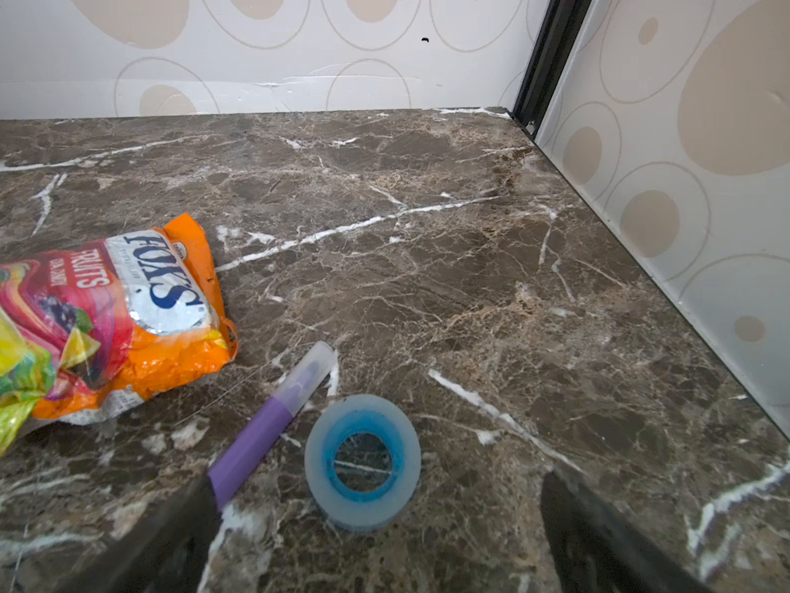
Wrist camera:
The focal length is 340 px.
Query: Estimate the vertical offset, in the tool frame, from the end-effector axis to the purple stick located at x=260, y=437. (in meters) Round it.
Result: In the gripper's frame, the vertical correction needed to align with the purple stick located at x=260, y=437 is 0.03 meters down.
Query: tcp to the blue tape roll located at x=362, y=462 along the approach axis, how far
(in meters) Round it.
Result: Looks like 0.05 meters.
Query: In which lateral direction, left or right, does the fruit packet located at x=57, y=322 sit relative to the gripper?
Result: Left.
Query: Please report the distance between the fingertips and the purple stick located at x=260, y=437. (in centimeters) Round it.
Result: 8 centimeters, roughly.
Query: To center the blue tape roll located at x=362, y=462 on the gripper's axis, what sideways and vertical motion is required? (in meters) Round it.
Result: It's 0.01 meters to the left and 0.05 meters down.
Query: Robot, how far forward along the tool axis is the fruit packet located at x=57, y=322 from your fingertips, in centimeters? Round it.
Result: 5 centimeters or so.
